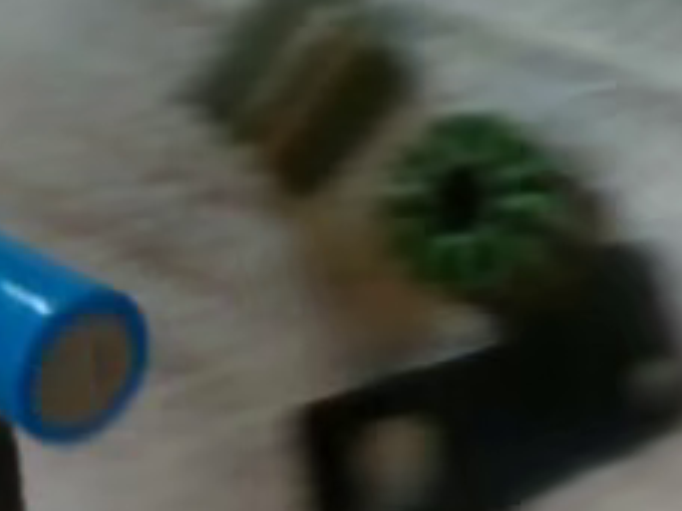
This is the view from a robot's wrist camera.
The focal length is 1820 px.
Query: Is the green gear more than 9 cm wide, edge to edge? Answer yes or no.
Result: no
